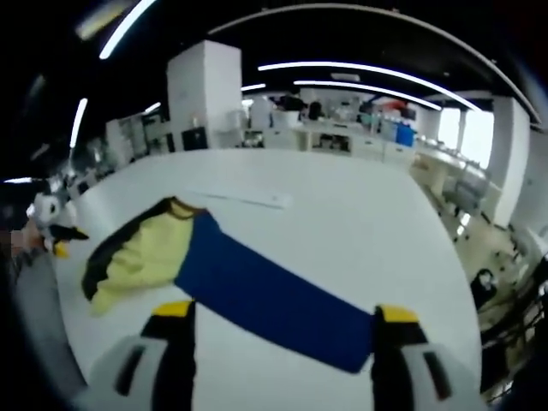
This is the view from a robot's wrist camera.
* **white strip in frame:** Yes.
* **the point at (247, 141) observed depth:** 127 inches.
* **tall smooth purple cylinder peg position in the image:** No tall smooth purple cylinder peg in view.
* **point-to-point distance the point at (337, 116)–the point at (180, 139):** 183 inches.
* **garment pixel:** (137, 248)
